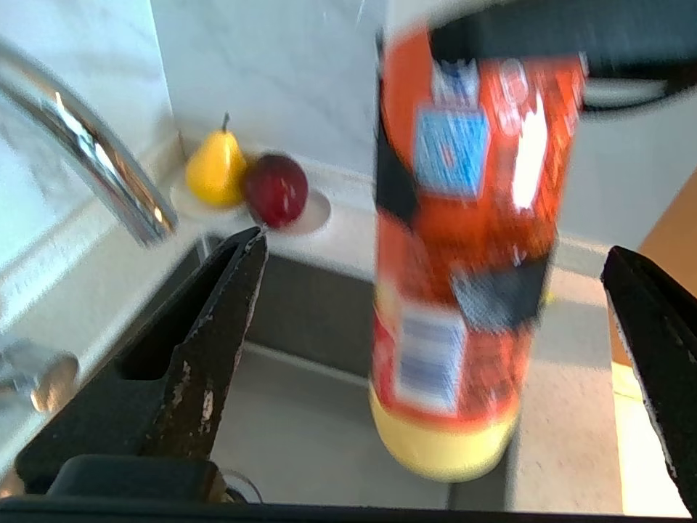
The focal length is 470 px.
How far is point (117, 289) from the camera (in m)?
0.502
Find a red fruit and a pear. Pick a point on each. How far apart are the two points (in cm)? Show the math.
Red fruit: pixel (275, 176), depth ≈ 52.7 cm
Pear: pixel (217, 164), depth ≈ 53.8 cm
Offset in the image plane ≈ 7.1 cm
Depth offset = 53.8 - 52.7 = 1.1 cm
Straight-line distance = √(offset in the image plane² + depth offset²) = √(7.1² + 1.1²) = 7.2 cm
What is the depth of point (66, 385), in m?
0.365
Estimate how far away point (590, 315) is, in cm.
57.0
